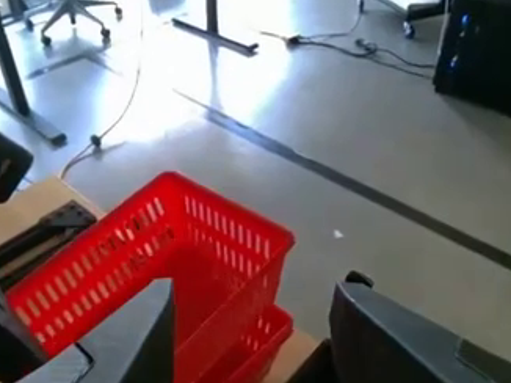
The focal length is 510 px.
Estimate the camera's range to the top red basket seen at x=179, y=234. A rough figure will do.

Roughly 38 centimetres

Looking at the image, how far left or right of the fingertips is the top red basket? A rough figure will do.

3 centimetres left

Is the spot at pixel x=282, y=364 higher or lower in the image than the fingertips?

Lower

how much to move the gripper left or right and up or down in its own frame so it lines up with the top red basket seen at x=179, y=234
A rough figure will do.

3 centimetres left, 9 centimetres down

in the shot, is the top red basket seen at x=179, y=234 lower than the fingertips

No

